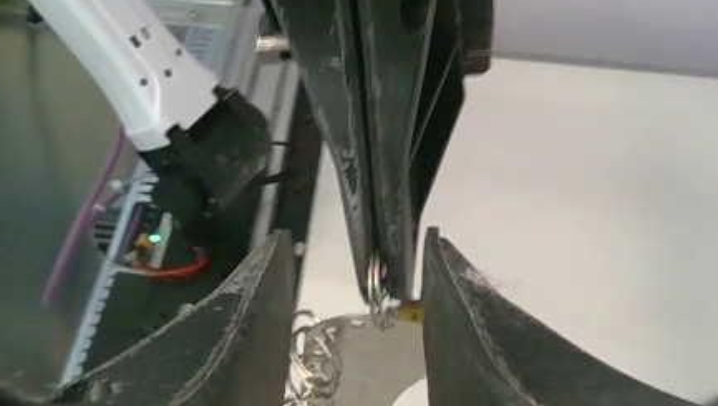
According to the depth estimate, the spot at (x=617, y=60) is 83.2 cm from the camera.
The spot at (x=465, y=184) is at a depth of 66.4 cm.
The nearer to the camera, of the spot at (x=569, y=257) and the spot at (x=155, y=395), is the spot at (x=155, y=395).
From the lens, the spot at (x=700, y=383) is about 55.9 cm away.
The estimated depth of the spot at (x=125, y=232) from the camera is 61.8 cm.
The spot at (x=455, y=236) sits 63.2 cm from the camera.
